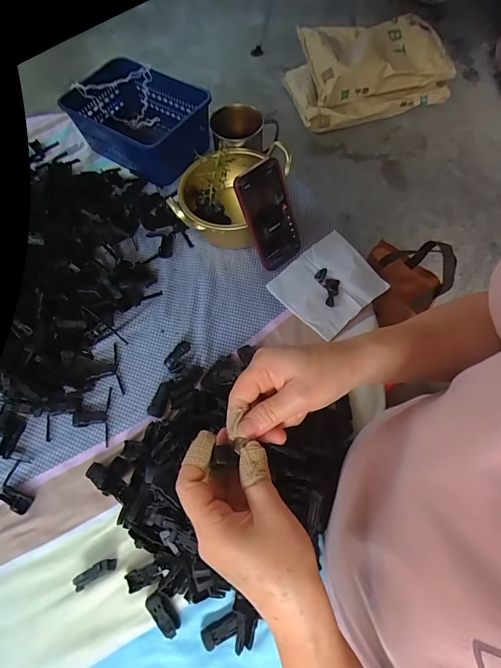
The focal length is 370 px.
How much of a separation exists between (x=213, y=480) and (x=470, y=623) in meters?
0.166

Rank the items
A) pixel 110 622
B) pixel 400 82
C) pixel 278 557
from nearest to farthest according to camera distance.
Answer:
1. pixel 278 557
2. pixel 110 622
3. pixel 400 82

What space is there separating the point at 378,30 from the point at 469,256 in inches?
50.40

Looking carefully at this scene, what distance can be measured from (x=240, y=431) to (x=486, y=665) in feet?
0.553

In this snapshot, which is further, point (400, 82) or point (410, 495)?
point (400, 82)

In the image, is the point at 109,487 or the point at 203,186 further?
the point at 203,186

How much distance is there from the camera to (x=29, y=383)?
0.513 metres

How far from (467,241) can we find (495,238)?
0.135 m

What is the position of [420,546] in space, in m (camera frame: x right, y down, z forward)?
(0.091, 0.113, 0.195)

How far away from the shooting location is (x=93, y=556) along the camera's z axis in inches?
17.82

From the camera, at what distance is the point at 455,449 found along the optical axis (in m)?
0.204

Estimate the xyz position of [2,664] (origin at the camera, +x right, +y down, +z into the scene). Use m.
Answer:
(-0.282, 0.375, 0.416)

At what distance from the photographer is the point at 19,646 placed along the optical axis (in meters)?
0.422

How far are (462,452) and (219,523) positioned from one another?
146 millimetres

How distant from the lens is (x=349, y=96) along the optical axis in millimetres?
1942

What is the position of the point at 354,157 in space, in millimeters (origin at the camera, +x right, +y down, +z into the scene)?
(550, -935, 1945)

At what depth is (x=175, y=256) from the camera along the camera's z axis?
0.635 metres

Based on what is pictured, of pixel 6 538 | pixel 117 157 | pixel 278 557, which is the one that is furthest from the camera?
pixel 117 157

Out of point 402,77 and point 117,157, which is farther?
point 402,77

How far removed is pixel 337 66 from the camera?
190.0 centimetres

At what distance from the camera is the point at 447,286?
822 mm

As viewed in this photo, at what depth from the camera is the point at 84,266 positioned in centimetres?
59.9

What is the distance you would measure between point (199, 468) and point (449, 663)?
0.521 feet
